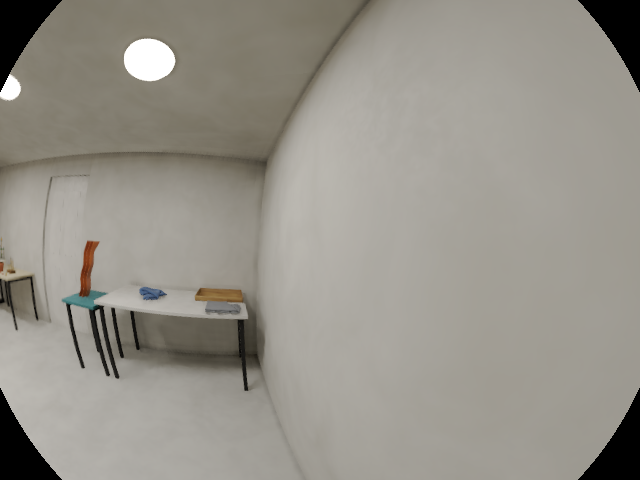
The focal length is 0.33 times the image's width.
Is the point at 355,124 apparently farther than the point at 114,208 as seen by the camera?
No

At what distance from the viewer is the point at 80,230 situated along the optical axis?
1.417 metres

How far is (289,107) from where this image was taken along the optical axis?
130.2 centimetres

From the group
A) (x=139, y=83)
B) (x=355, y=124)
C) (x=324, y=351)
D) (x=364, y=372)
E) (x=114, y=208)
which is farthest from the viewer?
(x=114, y=208)

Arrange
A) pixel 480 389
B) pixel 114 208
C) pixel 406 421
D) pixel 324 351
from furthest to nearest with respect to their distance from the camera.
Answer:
pixel 114 208, pixel 324 351, pixel 406 421, pixel 480 389

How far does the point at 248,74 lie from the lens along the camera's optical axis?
0.930 metres

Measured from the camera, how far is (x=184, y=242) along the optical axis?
6.582 ft

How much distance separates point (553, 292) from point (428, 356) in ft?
0.719

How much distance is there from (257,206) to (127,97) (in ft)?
5.851

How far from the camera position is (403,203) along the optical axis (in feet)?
1.227

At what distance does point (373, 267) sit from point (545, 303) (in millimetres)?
344

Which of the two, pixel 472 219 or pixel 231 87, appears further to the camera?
pixel 231 87

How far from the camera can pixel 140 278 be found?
1771 mm

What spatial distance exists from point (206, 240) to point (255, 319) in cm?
107.2

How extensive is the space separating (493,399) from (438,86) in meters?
0.505

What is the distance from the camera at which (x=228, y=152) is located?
2.067 metres

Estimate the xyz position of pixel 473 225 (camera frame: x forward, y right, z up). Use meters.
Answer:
(0.239, 0.211, 0.020)

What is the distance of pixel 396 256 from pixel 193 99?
161.8cm

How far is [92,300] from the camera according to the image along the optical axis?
1.080 meters

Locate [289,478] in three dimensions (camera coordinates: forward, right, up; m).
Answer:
(0.663, -0.179, -1.402)

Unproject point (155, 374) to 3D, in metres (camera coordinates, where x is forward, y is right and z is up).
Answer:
(1.353, -1.633, -1.335)

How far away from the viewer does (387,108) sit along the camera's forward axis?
41.4 centimetres
